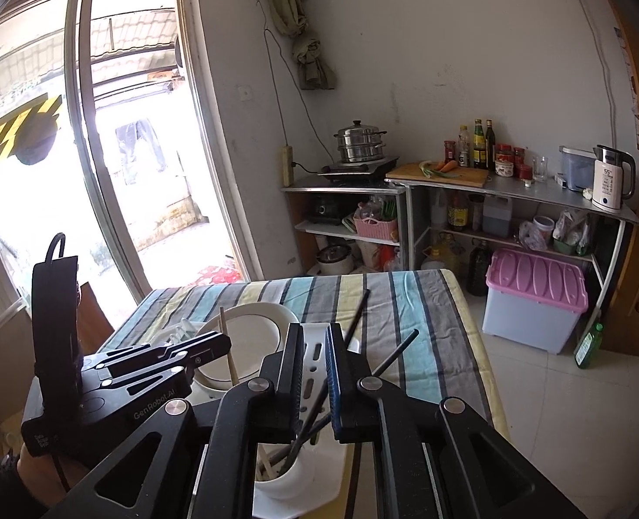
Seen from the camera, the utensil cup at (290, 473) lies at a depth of 17 cm.
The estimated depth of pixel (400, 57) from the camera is 116 cm.
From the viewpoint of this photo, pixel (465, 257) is 141 cm away.
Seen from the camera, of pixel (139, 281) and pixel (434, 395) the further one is pixel (139, 281).
